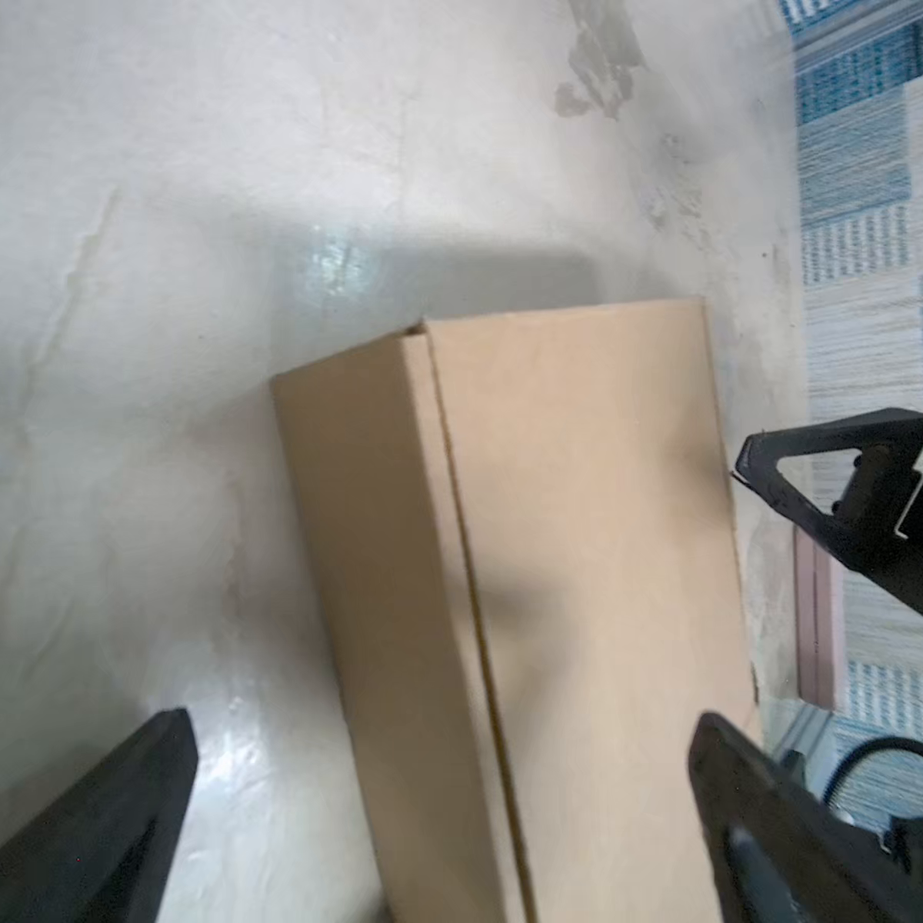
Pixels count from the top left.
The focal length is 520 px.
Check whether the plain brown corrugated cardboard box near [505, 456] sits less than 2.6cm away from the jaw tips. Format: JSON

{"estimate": false}

